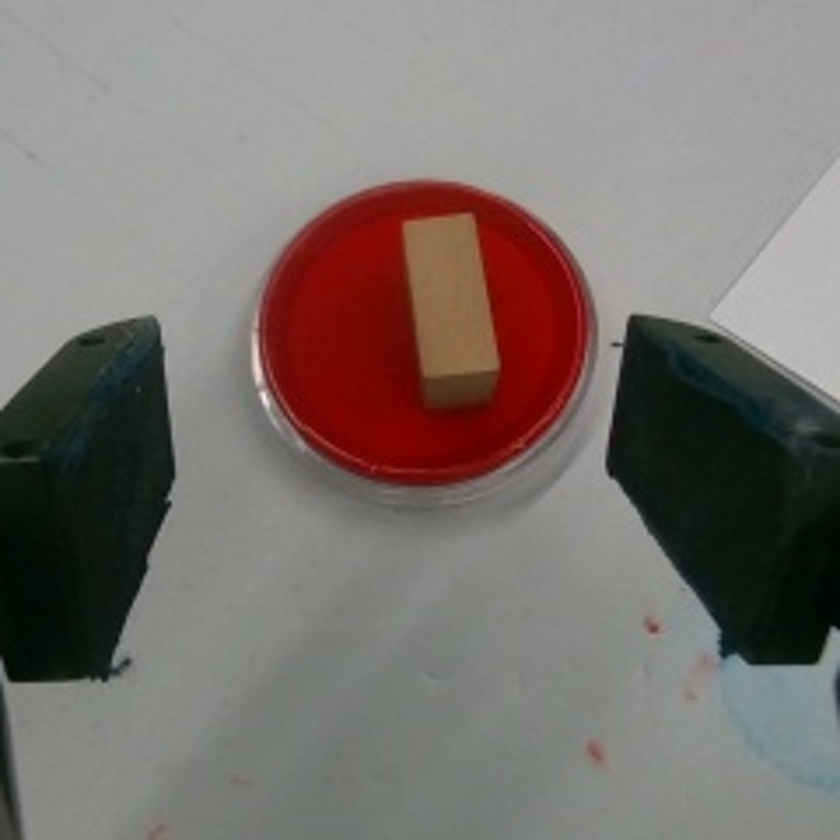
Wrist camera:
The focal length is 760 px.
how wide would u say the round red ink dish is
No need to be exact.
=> 78 mm
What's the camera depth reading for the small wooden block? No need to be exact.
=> 153 mm
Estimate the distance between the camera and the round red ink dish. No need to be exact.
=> 166 mm
